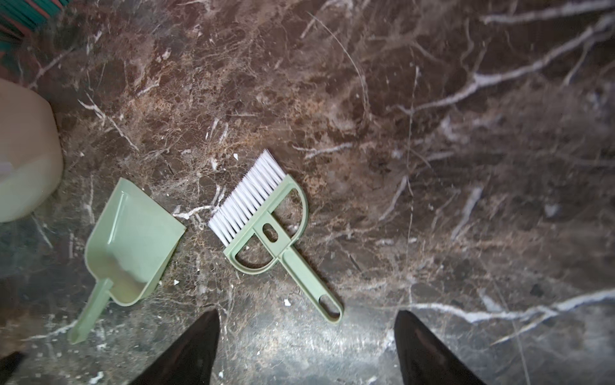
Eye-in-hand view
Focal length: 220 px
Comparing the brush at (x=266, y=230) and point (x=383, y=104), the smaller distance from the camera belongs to point (x=383, y=104).
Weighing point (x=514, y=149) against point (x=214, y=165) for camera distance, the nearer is point (x=514, y=149).
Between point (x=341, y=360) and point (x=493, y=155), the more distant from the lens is point (x=341, y=360).
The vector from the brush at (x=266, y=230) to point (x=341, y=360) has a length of 13 centimetres.
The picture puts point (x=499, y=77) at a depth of 17 centimetres.
